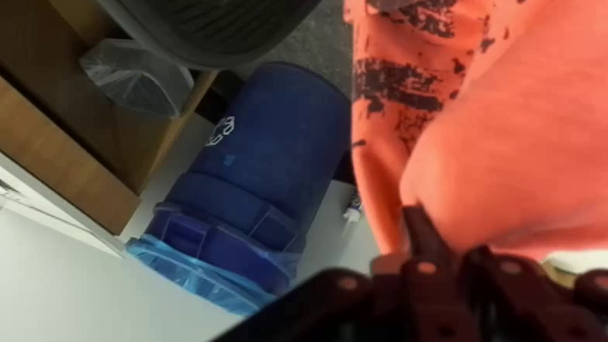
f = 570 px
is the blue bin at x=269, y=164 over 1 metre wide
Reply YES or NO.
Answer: NO
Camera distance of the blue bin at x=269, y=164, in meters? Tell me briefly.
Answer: Its depth is about 2.11 metres.
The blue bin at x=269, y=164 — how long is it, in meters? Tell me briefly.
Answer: Roughly 1.00 metres.
